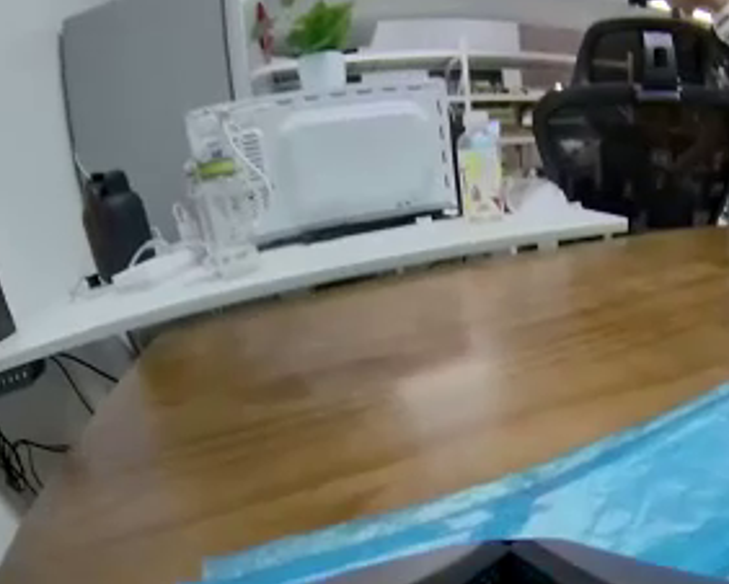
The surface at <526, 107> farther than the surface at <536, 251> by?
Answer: 278.1 cm behind.
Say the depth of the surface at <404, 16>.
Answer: Its depth is about 341.1 cm.
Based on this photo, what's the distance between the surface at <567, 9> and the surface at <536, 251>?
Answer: Straight line: 408.7 cm.
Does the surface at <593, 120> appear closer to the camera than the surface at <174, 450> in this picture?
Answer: no
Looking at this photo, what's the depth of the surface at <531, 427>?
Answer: 18.8 cm from the camera.
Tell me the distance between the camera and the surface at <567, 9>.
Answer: The depth is 308.8 cm.
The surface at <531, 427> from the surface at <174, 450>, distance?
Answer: The distance is about 22.5 cm.
